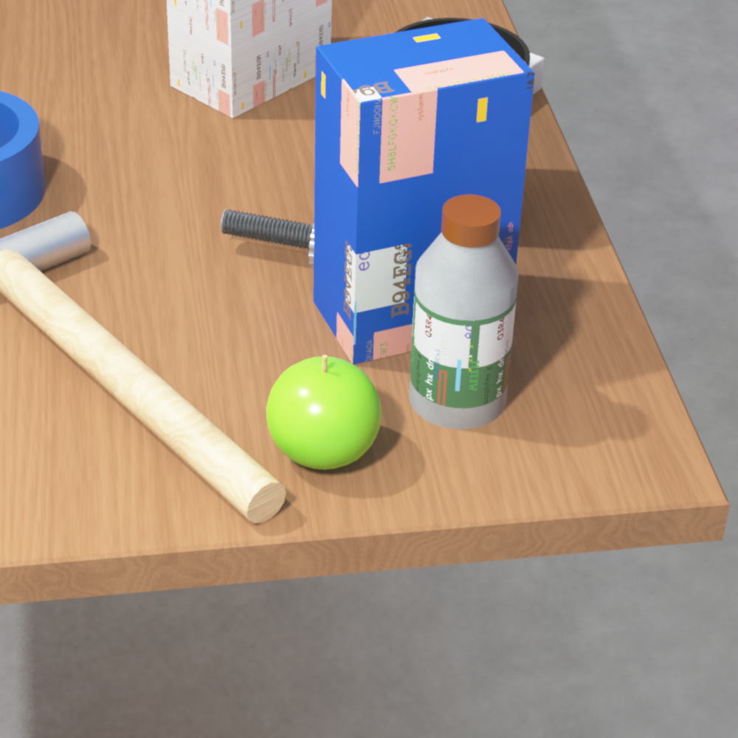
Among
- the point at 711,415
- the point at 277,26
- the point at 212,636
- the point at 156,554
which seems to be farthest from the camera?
the point at 711,415

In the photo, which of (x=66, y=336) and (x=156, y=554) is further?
(x=66, y=336)

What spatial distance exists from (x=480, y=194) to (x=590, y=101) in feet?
5.371

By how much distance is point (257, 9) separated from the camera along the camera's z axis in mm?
1206

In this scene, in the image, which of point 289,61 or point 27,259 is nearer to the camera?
point 27,259

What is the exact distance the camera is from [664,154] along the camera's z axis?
8.112 feet

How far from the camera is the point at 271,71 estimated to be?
4.089 ft

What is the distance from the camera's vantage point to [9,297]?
1.050 meters

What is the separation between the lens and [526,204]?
3.821 ft

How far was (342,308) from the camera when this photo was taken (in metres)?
1.023

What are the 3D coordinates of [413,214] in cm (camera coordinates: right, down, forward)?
(2.4, -8.4, 97.9)

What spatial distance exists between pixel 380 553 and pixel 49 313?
24.4 cm

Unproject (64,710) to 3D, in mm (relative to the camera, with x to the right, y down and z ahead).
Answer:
(-283, 317, 1676)

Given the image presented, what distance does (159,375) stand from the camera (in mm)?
1017

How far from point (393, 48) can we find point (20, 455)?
0.295 m

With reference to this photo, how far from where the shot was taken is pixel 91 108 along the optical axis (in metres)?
1.243

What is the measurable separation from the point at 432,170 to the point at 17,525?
28.6 cm

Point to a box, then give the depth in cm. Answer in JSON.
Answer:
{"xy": [407, 164], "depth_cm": 95.7}
